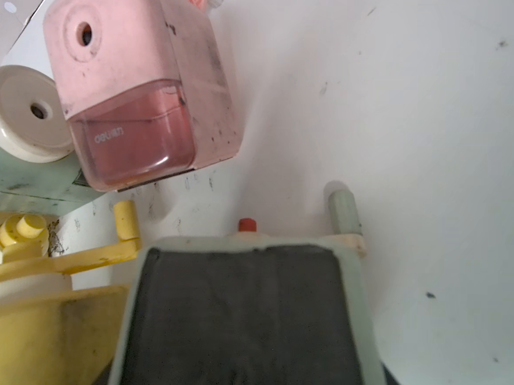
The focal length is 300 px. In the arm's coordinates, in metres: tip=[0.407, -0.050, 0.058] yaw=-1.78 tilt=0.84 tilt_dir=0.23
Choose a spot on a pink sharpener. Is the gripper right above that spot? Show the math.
Pink sharpener: pixel (141, 85)
Spot straight below the gripper: (291, 314)
Offset right in the image ≈ -0.032 m
Offset up in the image ≈ 0.080 m
Image right, in the arm's axes = (cos(yaw), sin(yaw)) = (cos(-1.78), sin(-1.78)) = (-0.208, -0.978)
Image up, in the arm's axes = (-sin(yaw), cos(yaw)) = (0.978, -0.208)
Move = offset right * image right + offset up * image up = -0.032 * (-0.208, -0.978) + 0.080 * (0.978, -0.208) = (0.085, 0.015) m
Target = tip + move = (0.407, -0.050) + (0.085, 0.015) = (0.492, -0.035) m
Length of the move = sqrt(0.085^2 + 0.015^2) = 0.086 m
Lined up (within 0.02 m)? 0.086 >= 0.02, so no
